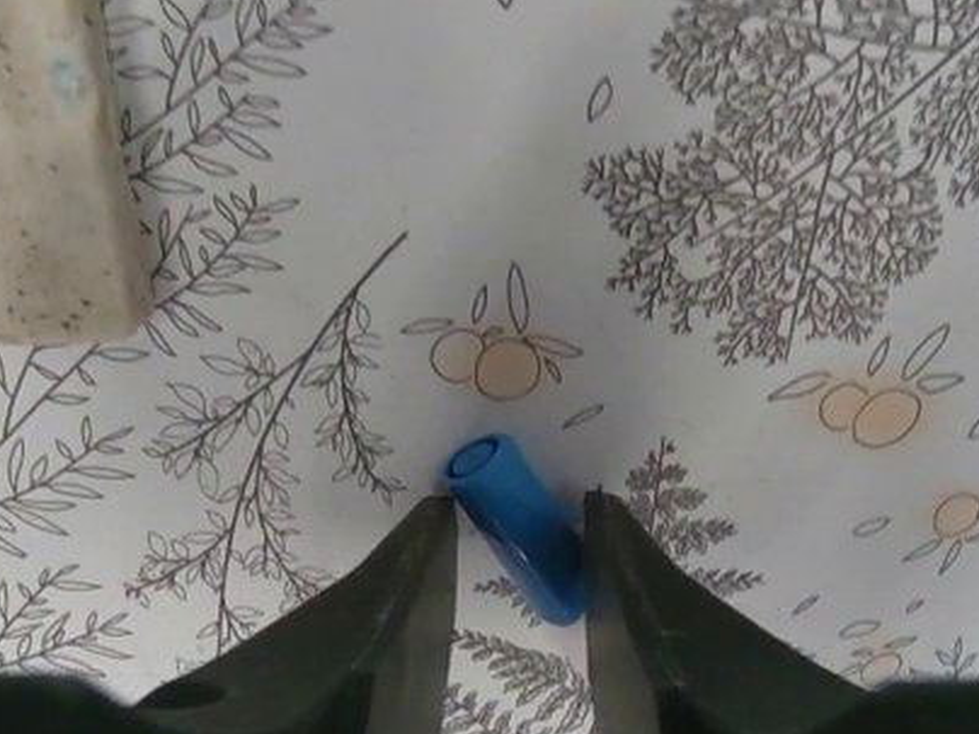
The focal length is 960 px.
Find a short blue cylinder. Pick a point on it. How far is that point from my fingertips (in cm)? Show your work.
Where the fingertips would meet: at (517, 508), depth ~ 14.9 cm
Short blue cylinder: at (507, 492), depth ~ 14.4 cm
Ahead = object depth - fingertip depth = 14.4 - 14.9 = -0.5 cm
Right of the fingertips ~ -0.1 cm
Down from the fingertips ~ -0.3 cm
Total distance = sqrt(ahead**2 + right**2 + down**2) = sqrt((-0.5)**2 + (-0.1)**2 + (-0.3)**2) = 0.6 cm
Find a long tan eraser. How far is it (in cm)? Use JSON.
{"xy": [13, 110], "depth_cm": 11.0}
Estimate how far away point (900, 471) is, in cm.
15.3
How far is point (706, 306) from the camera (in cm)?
13.9
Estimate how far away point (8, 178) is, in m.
0.114
